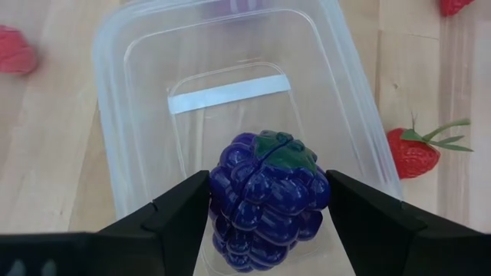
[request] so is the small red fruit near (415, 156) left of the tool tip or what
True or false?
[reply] False
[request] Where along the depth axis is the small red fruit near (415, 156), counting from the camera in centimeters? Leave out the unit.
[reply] 14.0
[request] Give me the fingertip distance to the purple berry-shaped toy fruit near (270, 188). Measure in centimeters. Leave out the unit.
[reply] 2.7
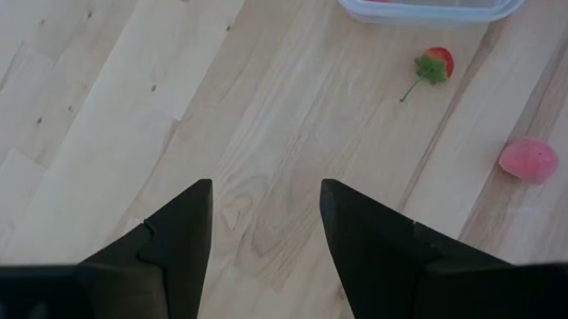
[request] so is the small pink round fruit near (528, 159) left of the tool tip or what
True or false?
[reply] False
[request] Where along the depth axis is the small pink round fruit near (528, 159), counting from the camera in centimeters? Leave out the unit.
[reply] 23.0
